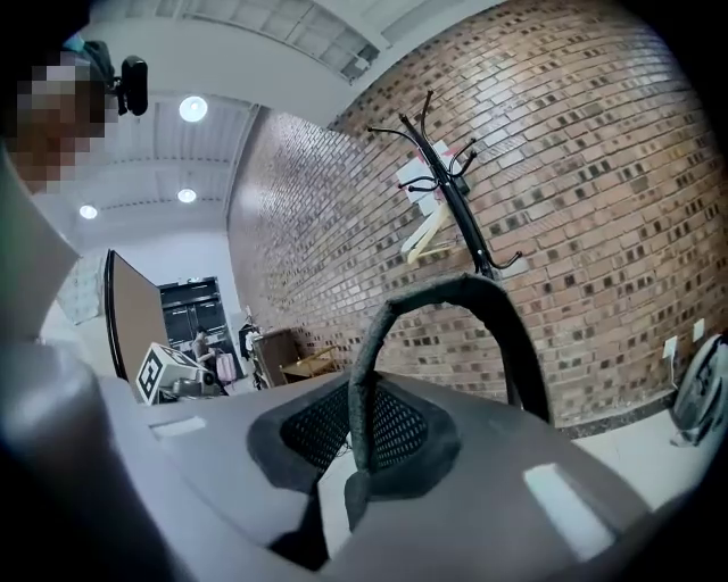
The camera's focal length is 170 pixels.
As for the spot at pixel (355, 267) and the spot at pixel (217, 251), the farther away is the spot at pixel (217, 251).
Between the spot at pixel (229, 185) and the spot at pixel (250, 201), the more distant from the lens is the spot at pixel (229, 185).
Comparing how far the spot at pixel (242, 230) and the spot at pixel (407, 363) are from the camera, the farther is the spot at pixel (242, 230).
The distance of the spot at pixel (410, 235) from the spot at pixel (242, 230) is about three hundred eighty-eight centimetres.
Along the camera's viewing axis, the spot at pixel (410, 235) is eighty-seven centimetres out.
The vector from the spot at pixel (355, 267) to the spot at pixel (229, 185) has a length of six hundred sixteen centimetres.
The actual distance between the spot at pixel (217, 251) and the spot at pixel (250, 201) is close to three hundred thirty-eight centimetres.
